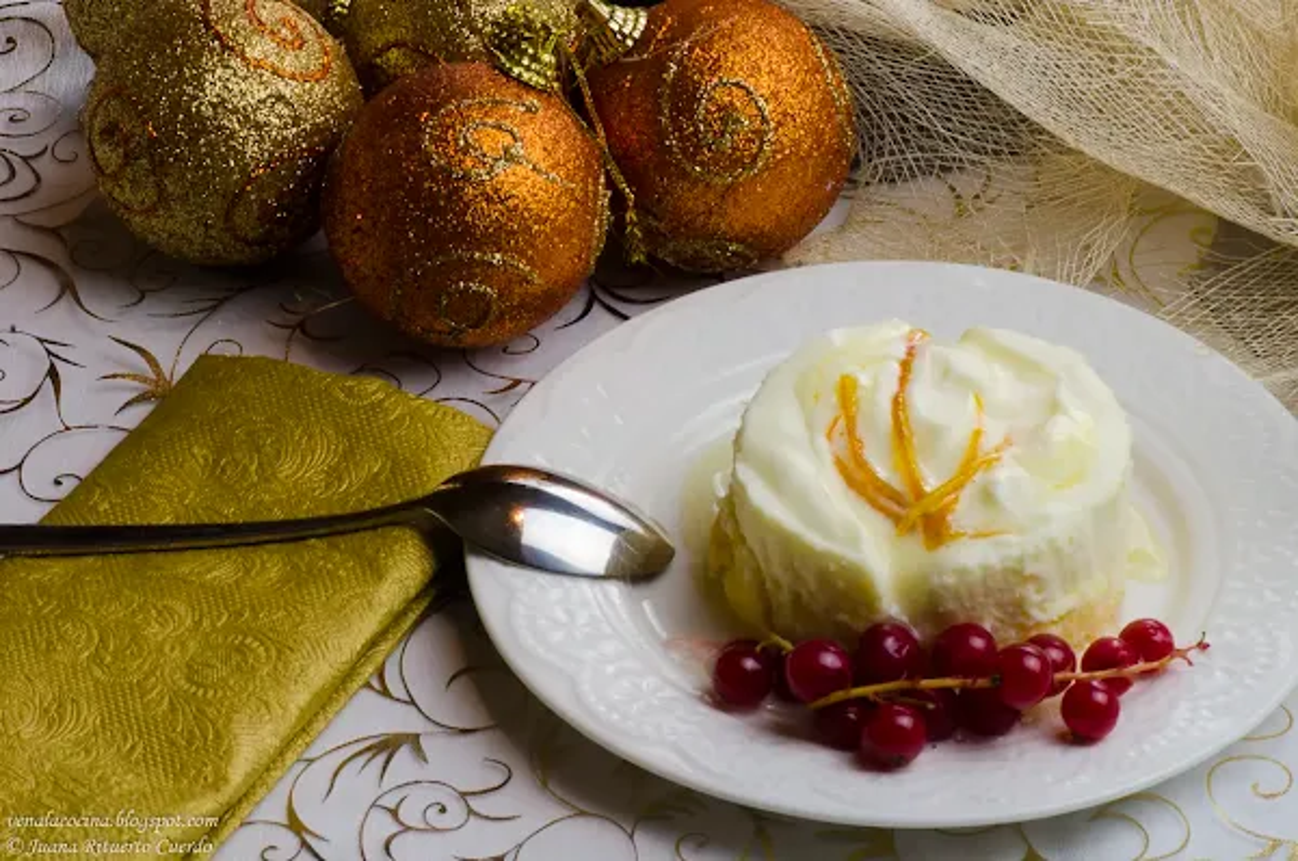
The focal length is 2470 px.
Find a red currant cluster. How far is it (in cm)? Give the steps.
Pixel: (942, 684)
Edges: (717, 693), (1206, 645)
Size in the image = √((1206 − 717)² + (693 − 645)²) = 491 px
True size ≈ 9.7 cm
Distance from the camera = focal length × true size / size in the image = 2470 × 9.7 / 491 = 48.8 cm
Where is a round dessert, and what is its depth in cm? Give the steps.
Pixel: (929, 489)
Edges: (721, 498), (1128, 481)
Size in the image = √((1128 − 721)² + (498 − 481)²) = 407 px
True size ≈ 8.4 cm
Distance from the camera = focal length × true size / size in the image = 2470 × 8.4 / 407 = 51.0 cm
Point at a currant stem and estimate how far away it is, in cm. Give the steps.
Pixel: (994, 680)
Edges: (812, 706), (1206, 650)
Size in the image = √((1206 − 812)² + (706 − 650)²) = 398 px
True size ≈ 8.0 cm
Distance from the camera = focal length × true size / size in the image = 2470 × 8.0 / 398 = 49.6 cm
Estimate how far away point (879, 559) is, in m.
0.500
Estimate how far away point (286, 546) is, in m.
0.539
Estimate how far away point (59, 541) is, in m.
0.533
